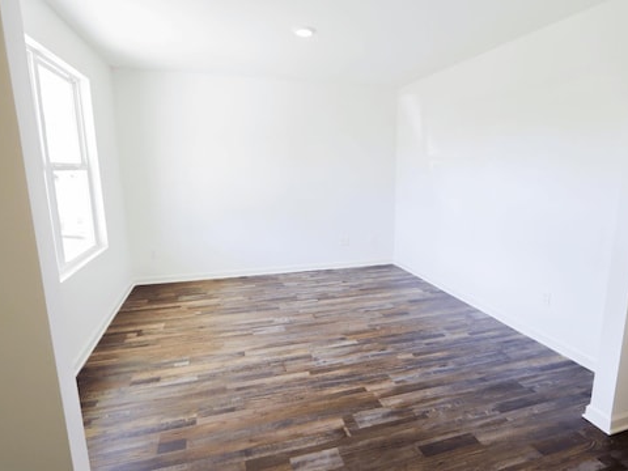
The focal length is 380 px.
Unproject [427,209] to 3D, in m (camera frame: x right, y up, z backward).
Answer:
(1.39, 0.31, -4.45)

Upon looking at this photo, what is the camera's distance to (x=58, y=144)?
3.08 metres

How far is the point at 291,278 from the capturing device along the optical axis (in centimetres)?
483

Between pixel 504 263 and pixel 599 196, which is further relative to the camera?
pixel 504 263

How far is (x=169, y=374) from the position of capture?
2.67m

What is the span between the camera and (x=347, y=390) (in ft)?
7.83

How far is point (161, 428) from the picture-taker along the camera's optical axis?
2133 mm

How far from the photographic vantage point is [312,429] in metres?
2.05

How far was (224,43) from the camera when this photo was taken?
3.27 metres

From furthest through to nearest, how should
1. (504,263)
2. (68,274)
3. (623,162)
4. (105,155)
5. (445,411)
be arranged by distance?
(105,155)
(504,263)
(68,274)
(445,411)
(623,162)

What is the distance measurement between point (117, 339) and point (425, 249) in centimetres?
333

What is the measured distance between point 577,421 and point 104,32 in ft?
13.9

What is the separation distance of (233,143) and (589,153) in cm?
367

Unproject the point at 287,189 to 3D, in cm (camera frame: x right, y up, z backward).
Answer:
(-33, 60, -489)

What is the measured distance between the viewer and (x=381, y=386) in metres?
2.41

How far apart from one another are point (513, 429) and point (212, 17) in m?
3.21

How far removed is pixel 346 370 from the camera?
262 centimetres

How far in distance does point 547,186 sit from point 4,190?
3112 mm

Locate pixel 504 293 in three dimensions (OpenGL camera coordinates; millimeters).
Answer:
(1756, -535, -3294)

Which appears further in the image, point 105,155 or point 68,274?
point 105,155

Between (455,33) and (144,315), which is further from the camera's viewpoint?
(144,315)

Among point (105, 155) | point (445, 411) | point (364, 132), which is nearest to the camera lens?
point (445, 411)

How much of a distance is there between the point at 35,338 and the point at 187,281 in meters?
3.77
